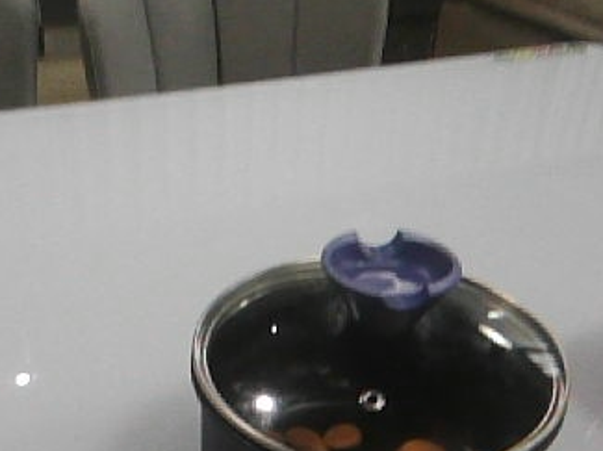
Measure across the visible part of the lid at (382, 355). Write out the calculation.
Real size ≈ 16.8 cm
Edges: (193, 355), (561, 355)
Size in the image = 561 − 193 = 368 px
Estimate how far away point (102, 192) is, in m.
0.760
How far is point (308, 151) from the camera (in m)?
0.849
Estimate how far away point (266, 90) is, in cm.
98.1
